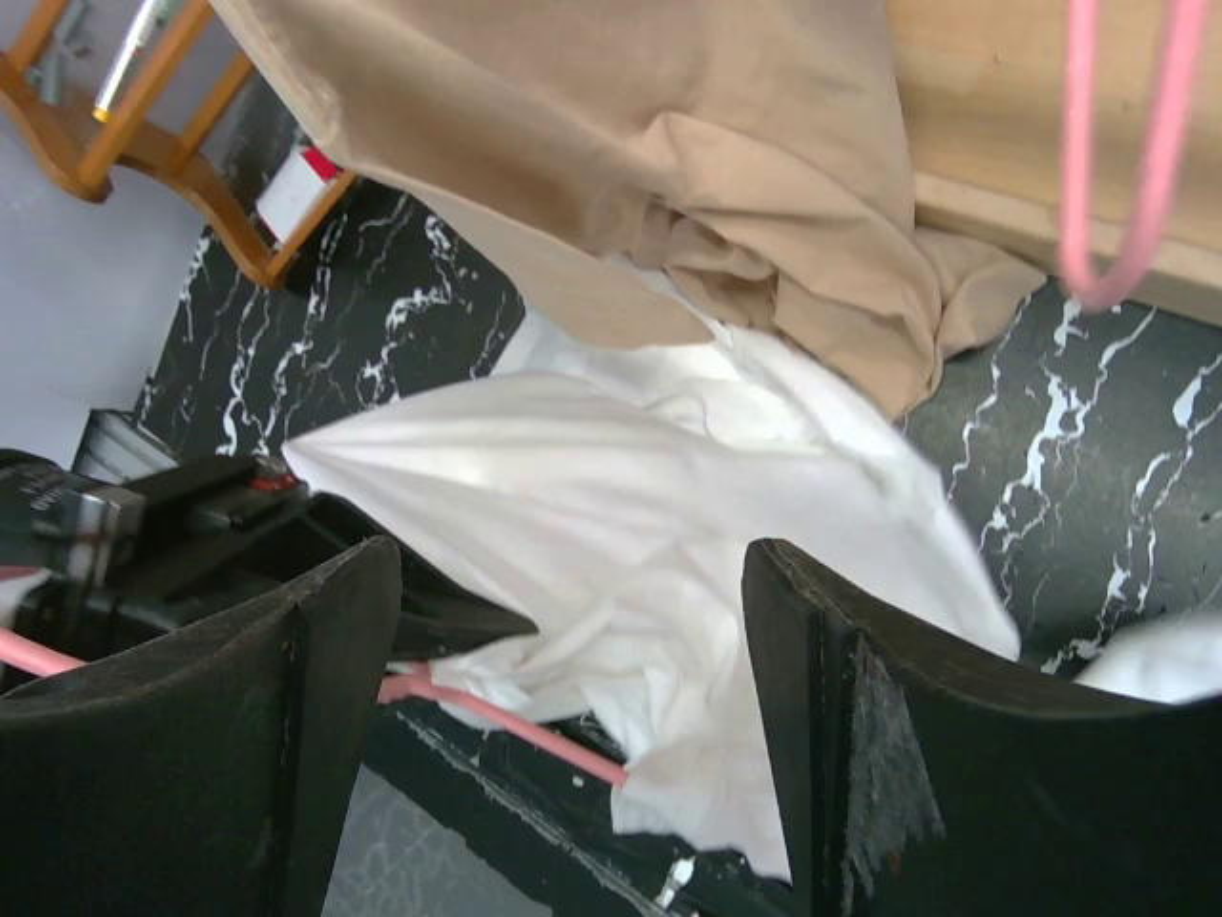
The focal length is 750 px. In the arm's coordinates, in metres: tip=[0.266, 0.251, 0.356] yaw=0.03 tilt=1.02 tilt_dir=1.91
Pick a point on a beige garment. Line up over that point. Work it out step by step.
Beige garment: at (715, 142)
Going straight down, the gripper lands at: (820, 530)
Error right in the picture ≈ -0.033 m
Error up in the picture ≈ 0.194 m
Picture right, in the arm's axes = (cos(yaw), sin(yaw)) = (cos(0.03), sin(0.03)) = (1.000, 0.030)
Picture up, in the arm's axes = (-sin(yaw), cos(yaw)) = (-0.030, 1.000)
Move = error right × picture right + error up × picture up = -0.033 × (1.000, 0.030) + 0.194 × (-0.030, 1.000) = (-0.039, 0.193) m
Target = tip + move = (0.266, 0.251) + (-0.039, 0.193) = (0.227, 0.444) m
Length of the move = √((-0.039)² + 0.193²) = 0.197 m
Already lined up (within 0.02 m)? 0.197 ≥ 0.02, so no
